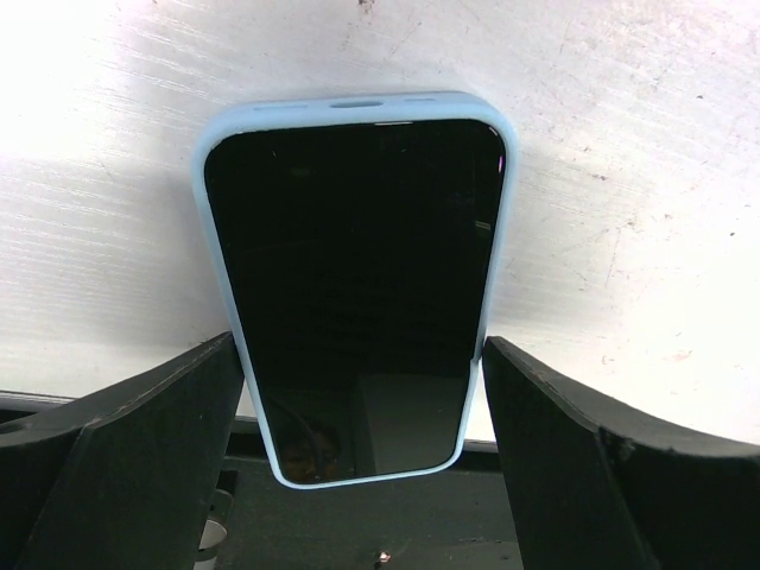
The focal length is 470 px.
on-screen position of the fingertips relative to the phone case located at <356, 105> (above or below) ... below
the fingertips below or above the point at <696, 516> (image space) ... above
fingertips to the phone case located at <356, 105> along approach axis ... 0.6 in
